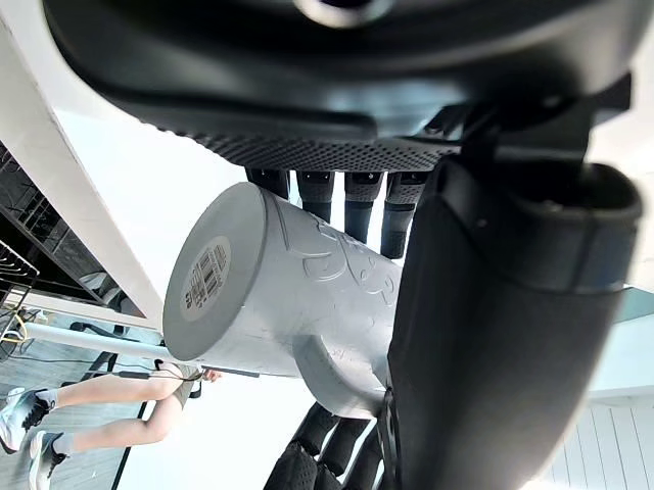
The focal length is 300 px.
Input: The surface at (x=273, y=190) vs the surface at (x=265, y=116), which is nearer the lens?
Output: the surface at (x=265, y=116)
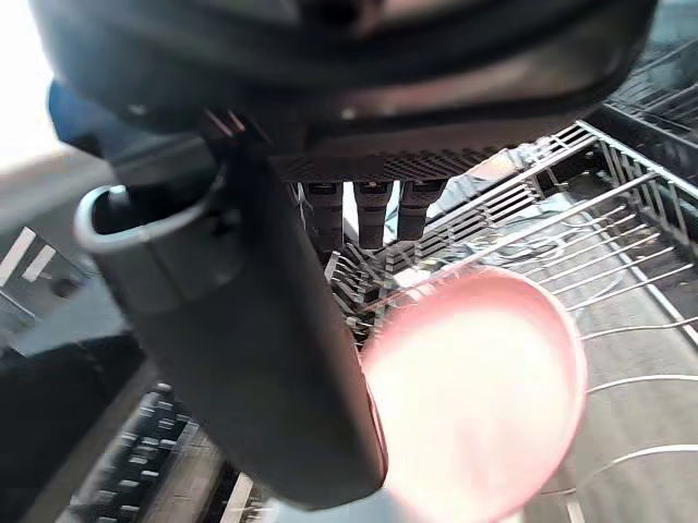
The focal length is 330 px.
Input: The surface at (x=399, y=336) vs the surface at (x=354, y=402), which is nearer the lens?
Output: the surface at (x=354, y=402)
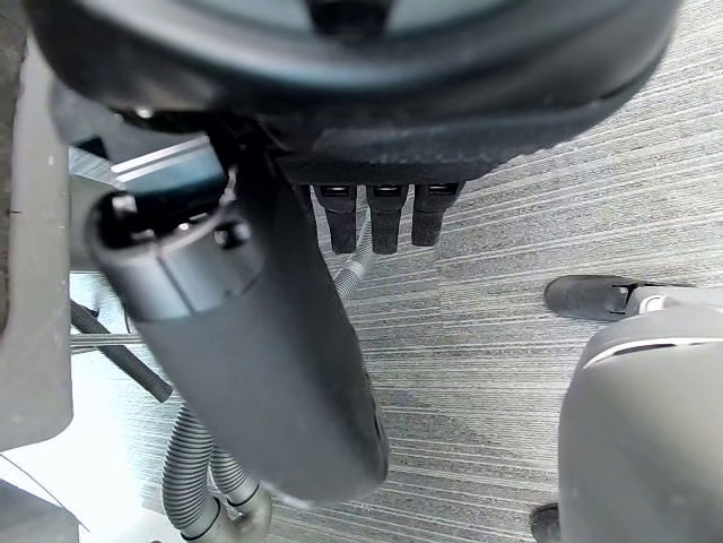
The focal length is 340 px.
Input: The surface at (x=401, y=156) vs the surface at (x=513, y=414), which is nearer the lens?
Output: the surface at (x=401, y=156)
